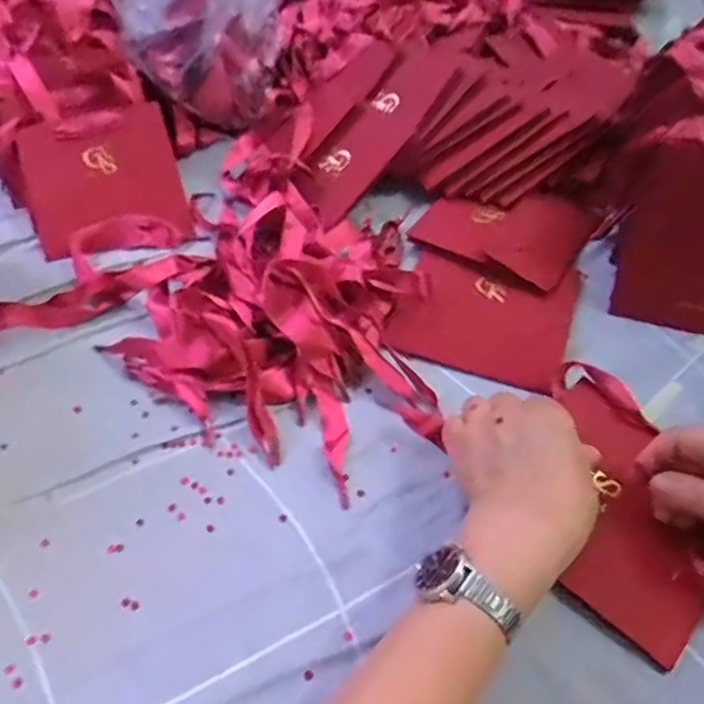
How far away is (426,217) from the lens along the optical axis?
585 mm

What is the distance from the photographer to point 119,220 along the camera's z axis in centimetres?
56.9

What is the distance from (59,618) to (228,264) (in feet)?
0.921

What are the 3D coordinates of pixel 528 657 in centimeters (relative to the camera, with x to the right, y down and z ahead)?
(10.3, 17.8, 35.1)

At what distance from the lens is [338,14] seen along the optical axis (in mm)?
694

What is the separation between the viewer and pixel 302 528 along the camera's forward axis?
0.399 metres

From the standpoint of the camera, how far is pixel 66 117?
602 millimetres

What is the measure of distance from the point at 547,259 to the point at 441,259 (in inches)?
3.60

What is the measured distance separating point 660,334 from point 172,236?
0.443 metres

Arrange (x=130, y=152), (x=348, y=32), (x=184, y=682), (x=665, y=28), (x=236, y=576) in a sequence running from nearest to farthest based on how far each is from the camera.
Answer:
1. (x=184, y=682)
2. (x=236, y=576)
3. (x=130, y=152)
4. (x=348, y=32)
5. (x=665, y=28)

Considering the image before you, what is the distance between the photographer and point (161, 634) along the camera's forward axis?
36.2 cm

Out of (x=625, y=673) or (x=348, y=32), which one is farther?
(x=348, y=32)

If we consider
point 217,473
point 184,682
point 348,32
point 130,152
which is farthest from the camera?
point 348,32

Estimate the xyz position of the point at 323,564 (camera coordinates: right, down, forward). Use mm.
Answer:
(-18, 135, 383)

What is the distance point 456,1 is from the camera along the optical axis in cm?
79.2

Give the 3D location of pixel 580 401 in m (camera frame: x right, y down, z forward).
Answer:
(0.170, 0.037, 0.449)

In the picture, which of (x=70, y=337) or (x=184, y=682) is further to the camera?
(x=70, y=337)

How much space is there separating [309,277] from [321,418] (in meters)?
0.114

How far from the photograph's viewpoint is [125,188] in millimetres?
591

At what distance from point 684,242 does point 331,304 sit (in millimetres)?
409

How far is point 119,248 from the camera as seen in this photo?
566 millimetres

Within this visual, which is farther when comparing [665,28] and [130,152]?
[665,28]

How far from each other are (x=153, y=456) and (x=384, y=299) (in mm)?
220
